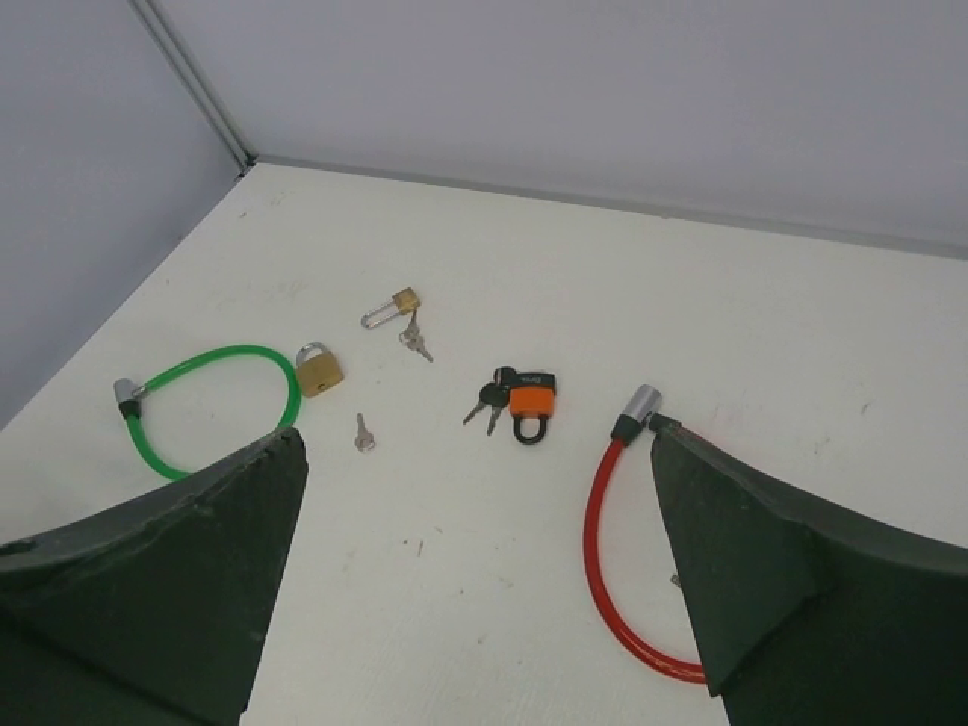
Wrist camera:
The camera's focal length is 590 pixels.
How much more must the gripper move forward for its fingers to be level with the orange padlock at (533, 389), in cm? 27.1 centimetres
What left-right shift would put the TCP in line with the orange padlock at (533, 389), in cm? 4.7 centimetres to the right
